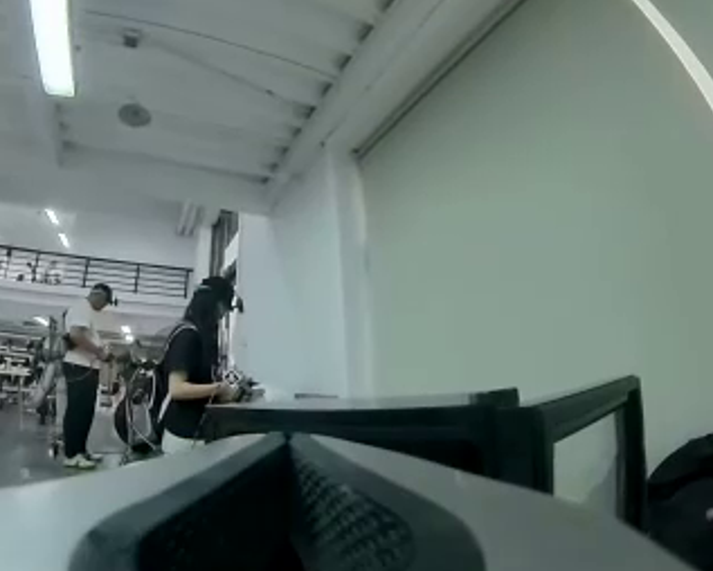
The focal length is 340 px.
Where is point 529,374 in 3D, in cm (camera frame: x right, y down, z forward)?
(65.2, 32.9, 122.2)

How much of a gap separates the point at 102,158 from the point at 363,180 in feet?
6.915

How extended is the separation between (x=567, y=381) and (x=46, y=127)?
10.593ft

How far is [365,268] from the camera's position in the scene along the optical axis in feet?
6.751

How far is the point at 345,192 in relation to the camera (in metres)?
2.163

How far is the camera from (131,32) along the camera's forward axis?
1318 millimetres

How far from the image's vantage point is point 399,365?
1796mm

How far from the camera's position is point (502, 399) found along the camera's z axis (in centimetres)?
30.1

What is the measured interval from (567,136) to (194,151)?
8.318ft

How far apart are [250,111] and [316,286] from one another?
4.371ft

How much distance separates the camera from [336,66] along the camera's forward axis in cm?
190.8

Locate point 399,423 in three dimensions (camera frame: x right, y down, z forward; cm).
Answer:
(4.9, 14.9, 35.8)

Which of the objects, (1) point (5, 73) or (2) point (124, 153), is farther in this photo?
(2) point (124, 153)

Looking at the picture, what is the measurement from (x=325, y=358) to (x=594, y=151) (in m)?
1.670

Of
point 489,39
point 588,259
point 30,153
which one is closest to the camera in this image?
point 588,259

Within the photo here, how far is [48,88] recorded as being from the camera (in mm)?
1170

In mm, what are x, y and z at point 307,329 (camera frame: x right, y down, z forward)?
(-327, 298, 2247)

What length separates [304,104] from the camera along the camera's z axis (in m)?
2.179

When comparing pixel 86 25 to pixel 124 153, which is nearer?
pixel 86 25

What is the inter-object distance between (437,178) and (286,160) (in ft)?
4.695

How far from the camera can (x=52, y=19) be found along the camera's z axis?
0.855m

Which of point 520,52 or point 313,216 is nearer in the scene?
point 520,52

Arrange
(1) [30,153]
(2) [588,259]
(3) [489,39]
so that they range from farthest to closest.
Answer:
(1) [30,153], (3) [489,39], (2) [588,259]
